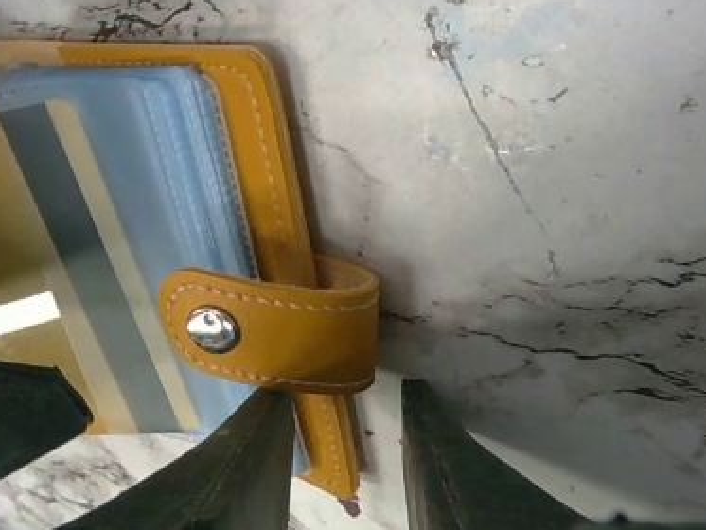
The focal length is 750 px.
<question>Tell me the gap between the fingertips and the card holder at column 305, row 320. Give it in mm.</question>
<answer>29</answer>
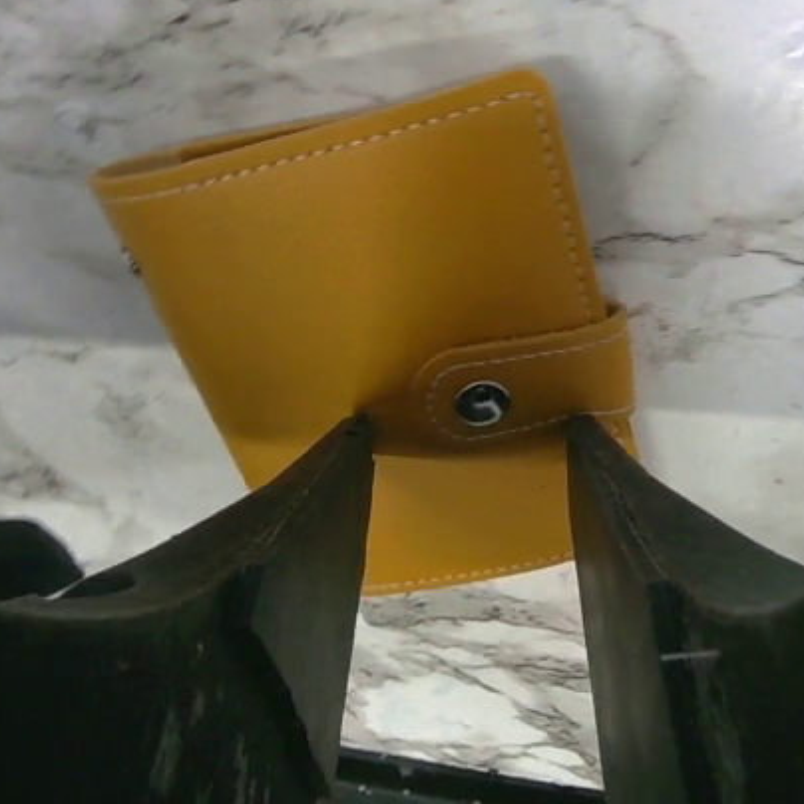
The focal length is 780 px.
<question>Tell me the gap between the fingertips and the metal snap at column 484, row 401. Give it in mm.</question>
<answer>9</answer>
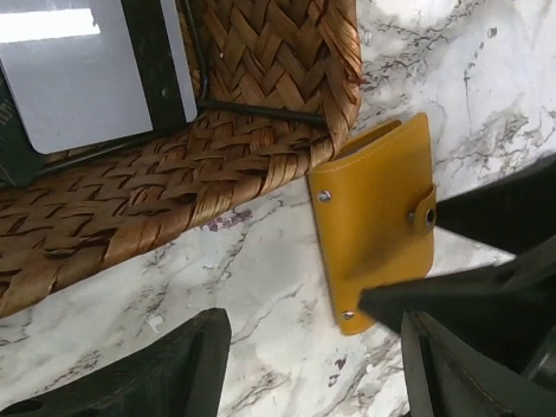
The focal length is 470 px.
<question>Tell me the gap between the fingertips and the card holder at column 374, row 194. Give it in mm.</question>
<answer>103</answer>
